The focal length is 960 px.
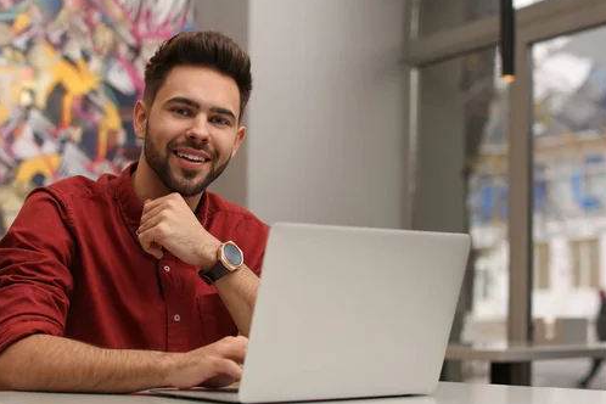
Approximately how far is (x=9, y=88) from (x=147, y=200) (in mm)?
3573

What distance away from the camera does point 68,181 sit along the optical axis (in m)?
1.99

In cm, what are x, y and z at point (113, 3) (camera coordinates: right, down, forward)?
(-111, -116, 561)

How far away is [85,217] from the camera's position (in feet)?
6.35

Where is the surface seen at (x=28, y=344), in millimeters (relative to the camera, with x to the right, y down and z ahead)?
(-443, 231, 1553)

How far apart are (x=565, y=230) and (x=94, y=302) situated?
11.7 feet

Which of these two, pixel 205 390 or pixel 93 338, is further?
pixel 93 338

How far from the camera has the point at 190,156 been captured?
2.03 m

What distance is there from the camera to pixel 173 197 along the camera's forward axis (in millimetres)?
1839

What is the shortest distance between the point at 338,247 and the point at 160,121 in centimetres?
85

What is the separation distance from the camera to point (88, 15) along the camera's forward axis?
550 cm

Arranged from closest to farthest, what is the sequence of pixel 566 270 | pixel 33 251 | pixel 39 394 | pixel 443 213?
pixel 39 394 → pixel 33 251 → pixel 566 270 → pixel 443 213

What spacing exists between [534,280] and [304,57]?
186 centimetres

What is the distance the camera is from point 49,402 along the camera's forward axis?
1331 mm

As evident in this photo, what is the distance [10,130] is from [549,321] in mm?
3023

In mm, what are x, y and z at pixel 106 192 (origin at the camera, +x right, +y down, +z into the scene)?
(-412, -19, 2015)

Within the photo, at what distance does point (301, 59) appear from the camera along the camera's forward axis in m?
5.69

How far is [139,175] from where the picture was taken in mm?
2111

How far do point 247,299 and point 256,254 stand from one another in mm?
435

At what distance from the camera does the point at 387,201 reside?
6.04m

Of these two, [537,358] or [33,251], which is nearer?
[33,251]

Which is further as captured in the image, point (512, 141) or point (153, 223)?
point (512, 141)

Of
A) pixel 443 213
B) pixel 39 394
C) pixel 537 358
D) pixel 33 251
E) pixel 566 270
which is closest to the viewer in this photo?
pixel 39 394
